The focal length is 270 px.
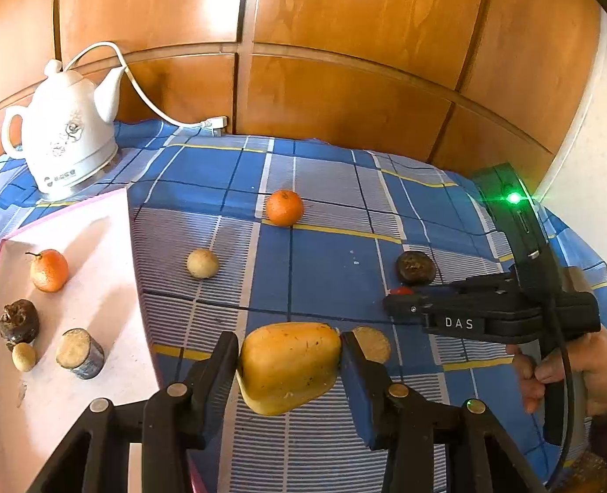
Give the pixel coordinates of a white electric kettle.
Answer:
(65, 143)

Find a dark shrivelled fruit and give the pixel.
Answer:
(19, 325)

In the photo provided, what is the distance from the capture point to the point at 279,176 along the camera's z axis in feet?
1.16

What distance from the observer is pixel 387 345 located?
182 mm

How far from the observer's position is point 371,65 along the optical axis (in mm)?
369

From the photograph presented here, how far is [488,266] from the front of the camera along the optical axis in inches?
12.48

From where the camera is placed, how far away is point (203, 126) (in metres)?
0.40

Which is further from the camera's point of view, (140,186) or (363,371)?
(140,186)

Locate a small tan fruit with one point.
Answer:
(23, 357)

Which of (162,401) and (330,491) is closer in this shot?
(162,401)

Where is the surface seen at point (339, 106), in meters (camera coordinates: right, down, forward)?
(0.065, -0.246, 0.427)

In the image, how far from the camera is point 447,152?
0.48 meters

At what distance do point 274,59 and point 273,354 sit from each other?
438 mm

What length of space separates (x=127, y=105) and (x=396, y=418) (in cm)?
57.2

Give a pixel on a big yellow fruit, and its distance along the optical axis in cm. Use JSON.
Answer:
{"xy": [289, 367], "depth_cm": 9.5}

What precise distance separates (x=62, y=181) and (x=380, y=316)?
42.8 cm

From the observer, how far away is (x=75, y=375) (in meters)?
0.13

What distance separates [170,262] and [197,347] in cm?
8.9

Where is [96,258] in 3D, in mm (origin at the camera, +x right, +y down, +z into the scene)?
(-201, 8, 206)

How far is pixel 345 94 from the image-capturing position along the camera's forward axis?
40.9cm

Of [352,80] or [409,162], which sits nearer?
[352,80]

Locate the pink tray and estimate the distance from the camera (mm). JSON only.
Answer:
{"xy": [82, 241], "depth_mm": 216}
